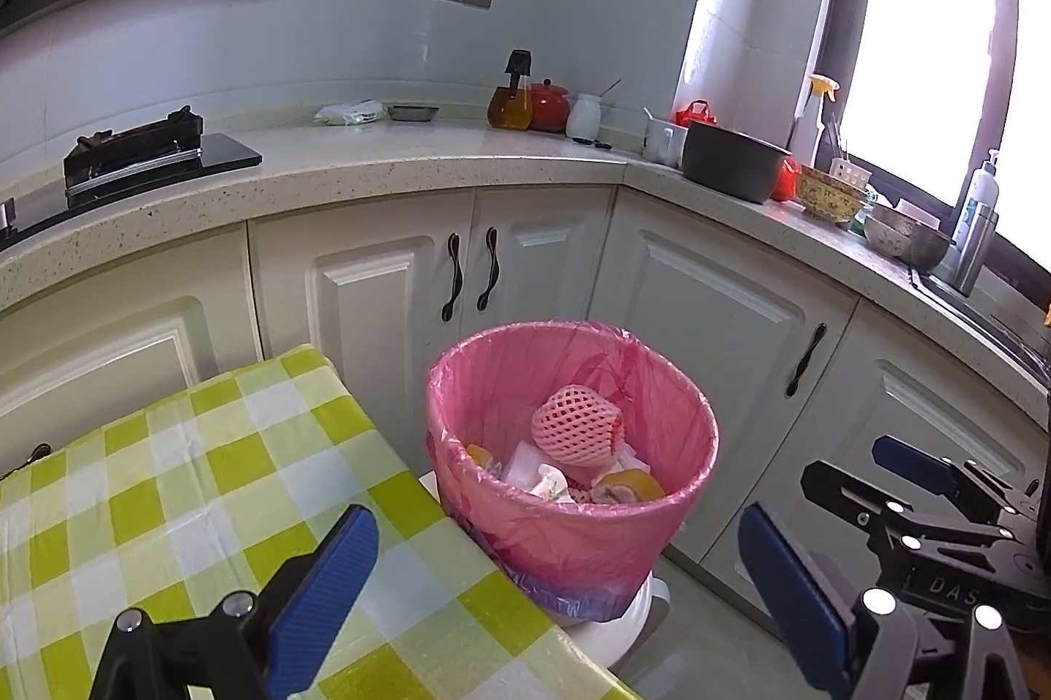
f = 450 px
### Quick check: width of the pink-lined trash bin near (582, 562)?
I'd estimate 21.9 cm.

